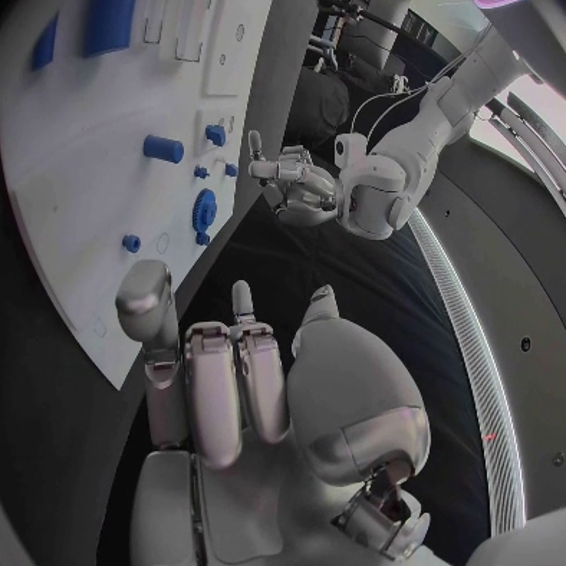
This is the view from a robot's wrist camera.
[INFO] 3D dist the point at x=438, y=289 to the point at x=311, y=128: 1.67 m
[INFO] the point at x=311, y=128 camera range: 1.21 m
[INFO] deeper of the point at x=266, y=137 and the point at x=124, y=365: the point at x=266, y=137
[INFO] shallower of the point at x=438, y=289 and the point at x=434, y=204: the point at x=438, y=289
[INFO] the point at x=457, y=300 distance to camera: 1.28 m
